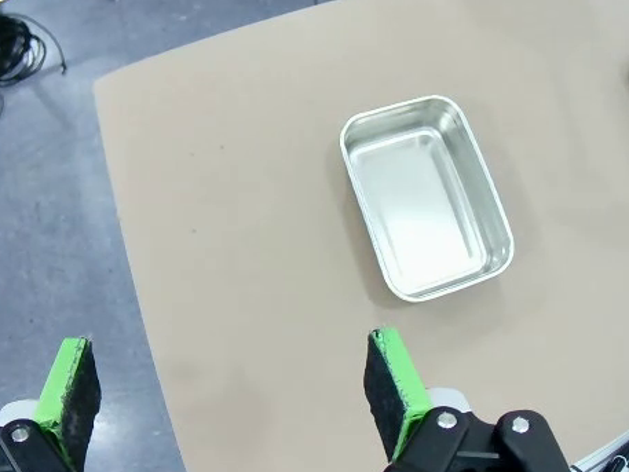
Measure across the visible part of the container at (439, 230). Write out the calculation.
Actual size ≈ 19.1 cm
Edge pixels: (397, 104), (458, 287)
Apparent size = √((458 − 397)² + (287 − 104)²) = 193 px
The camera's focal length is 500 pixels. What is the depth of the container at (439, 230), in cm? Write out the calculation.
Distance = focal length × actual size / apparent size = 500 × 19.1 / 193 = 49.5 cm
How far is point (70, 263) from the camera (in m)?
1.44
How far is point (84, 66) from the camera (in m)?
1.61
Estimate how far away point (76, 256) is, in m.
1.44
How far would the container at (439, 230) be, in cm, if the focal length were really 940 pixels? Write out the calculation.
Distance = focal length × actual size / apparent size = 940 × 19.1 / 193 = 93.0 cm
